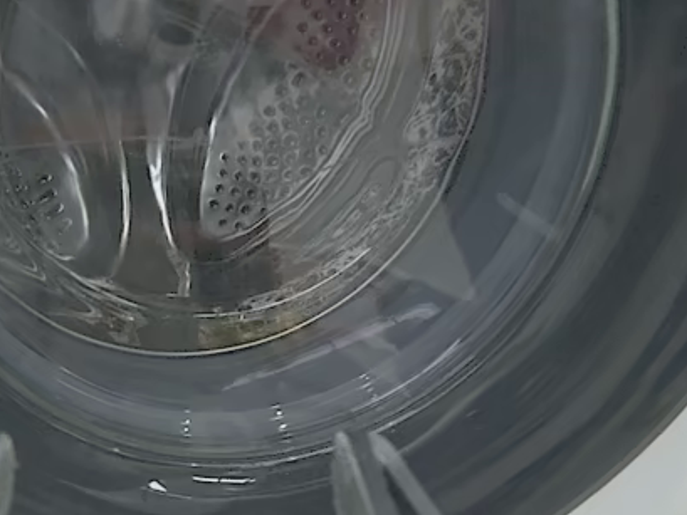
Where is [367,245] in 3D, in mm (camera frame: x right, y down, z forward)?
(11, -5, 428)

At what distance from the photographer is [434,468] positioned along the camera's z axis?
0.424 metres

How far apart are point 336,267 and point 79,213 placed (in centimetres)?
13.3

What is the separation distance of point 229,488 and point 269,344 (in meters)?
0.078

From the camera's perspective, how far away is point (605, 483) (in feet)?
1.531

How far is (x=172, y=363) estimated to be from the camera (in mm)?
400

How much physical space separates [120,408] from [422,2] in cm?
22.2

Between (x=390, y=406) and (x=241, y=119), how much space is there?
0.525 ft

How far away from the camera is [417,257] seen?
1.428 feet

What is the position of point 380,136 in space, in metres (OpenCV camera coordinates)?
(0.015, -0.054, 0.409)

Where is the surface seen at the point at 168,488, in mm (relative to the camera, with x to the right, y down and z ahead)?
(-81, 110, 376)

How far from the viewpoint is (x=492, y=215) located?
1.403 ft

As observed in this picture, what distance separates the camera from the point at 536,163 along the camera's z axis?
41.7cm

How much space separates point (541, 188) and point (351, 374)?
124 millimetres

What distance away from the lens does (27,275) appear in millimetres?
352

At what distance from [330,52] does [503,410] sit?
0.193m

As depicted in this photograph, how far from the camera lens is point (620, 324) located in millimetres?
431

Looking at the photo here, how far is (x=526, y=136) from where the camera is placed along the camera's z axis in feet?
1.357
